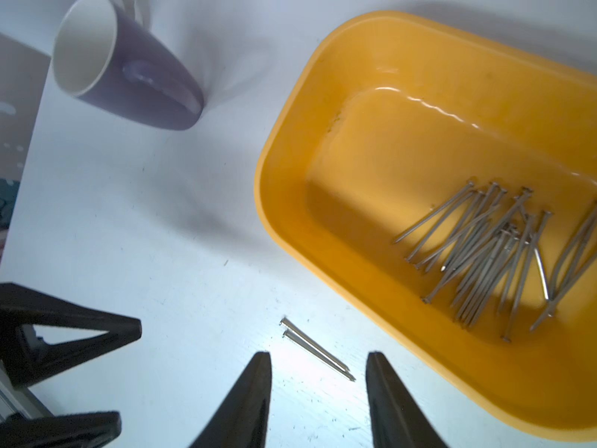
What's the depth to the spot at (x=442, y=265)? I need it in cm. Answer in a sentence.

The spot at (x=442, y=265) is at a depth of 19.0 centimeters.

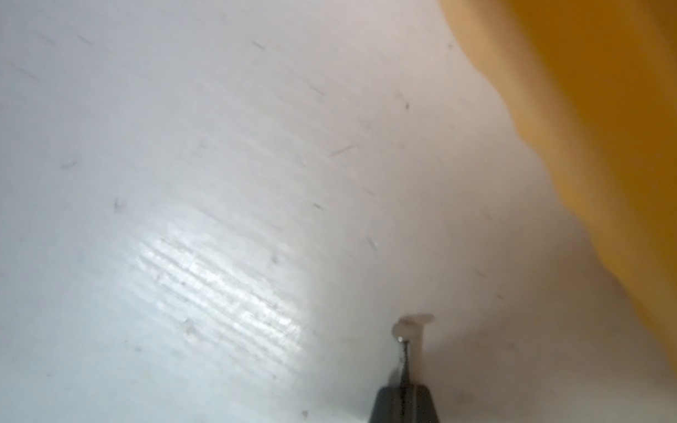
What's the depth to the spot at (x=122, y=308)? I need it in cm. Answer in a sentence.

The spot at (x=122, y=308) is at a depth of 9.4 centimeters.

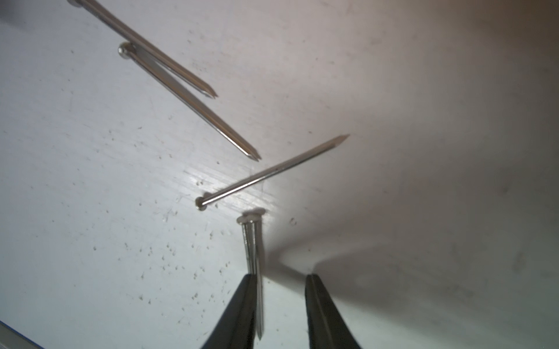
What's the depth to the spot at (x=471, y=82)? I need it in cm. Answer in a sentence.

The spot at (x=471, y=82) is at a depth of 6.6 centimeters.

